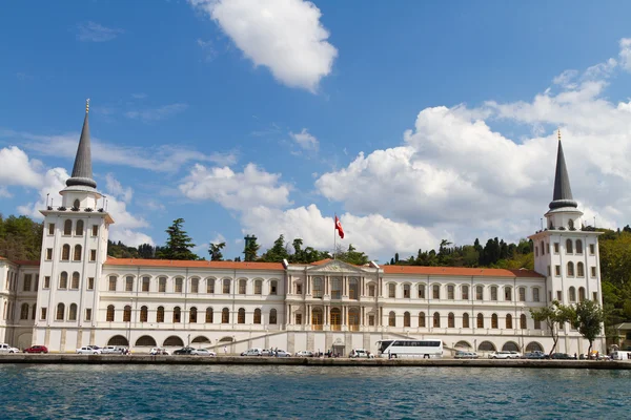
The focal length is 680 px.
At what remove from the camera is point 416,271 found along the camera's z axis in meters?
75.4

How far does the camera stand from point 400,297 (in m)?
74.6

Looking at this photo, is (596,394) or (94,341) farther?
(94,341)

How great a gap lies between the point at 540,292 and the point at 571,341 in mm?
6232

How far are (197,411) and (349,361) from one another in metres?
28.9

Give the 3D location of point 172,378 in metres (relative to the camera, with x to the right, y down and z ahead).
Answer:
(-10.10, 11.96, 47.84)

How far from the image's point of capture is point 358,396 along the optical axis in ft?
130

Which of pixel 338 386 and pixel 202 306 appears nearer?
pixel 338 386

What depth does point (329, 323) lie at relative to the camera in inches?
2813

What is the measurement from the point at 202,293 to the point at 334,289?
1414 centimetres

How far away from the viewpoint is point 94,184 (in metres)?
72.1

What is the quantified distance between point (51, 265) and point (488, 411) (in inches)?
1924

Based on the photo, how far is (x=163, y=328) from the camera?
69250 millimetres

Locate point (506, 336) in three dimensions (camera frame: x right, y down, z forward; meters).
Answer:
(20.64, 13.70, 73.00)

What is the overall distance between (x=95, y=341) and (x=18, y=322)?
347 inches

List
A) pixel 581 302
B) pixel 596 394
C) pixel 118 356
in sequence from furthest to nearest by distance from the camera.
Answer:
1. pixel 581 302
2. pixel 118 356
3. pixel 596 394

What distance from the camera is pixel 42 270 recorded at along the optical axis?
224ft

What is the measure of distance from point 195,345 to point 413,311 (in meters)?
24.0

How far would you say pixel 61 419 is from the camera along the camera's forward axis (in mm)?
30750

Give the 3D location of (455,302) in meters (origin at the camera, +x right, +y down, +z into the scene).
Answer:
(15.54, 10.30, 74.75)

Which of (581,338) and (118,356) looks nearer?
(118,356)

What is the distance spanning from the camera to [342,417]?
1289 inches

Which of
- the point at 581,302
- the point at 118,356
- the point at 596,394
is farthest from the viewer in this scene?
the point at 581,302
